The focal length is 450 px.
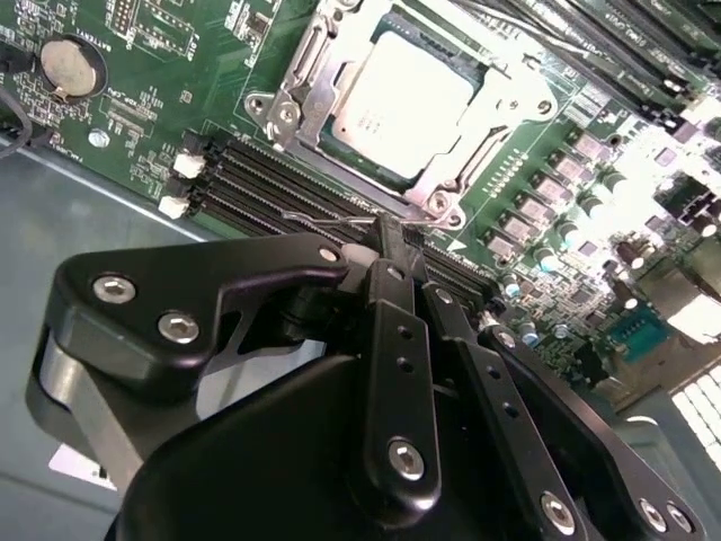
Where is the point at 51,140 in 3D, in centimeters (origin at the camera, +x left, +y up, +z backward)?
(13.0, 5.4, -18.6)

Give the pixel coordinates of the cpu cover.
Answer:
[328, 62]

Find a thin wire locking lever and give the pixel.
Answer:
(325, 222)

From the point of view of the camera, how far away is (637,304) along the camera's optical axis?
0.691 ft

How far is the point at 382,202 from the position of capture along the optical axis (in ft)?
0.625

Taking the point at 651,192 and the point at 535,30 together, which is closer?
the point at 535,30

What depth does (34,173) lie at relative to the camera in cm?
17.8

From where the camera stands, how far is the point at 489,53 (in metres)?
0.156

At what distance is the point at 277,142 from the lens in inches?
6.99

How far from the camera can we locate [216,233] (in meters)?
0.204

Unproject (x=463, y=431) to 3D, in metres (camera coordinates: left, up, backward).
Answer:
(-0.020, -0.031, -0.084)

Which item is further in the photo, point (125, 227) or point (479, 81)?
point (125, 227)

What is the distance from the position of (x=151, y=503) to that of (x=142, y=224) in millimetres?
159

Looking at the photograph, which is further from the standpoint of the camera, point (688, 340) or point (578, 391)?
point (578, 391)

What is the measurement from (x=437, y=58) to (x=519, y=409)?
0.401 feet

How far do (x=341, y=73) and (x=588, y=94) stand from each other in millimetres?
91

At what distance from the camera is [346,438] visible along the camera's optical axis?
0.231ft

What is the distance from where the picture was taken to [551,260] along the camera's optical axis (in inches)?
7.57

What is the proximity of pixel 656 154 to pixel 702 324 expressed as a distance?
72 millimetres
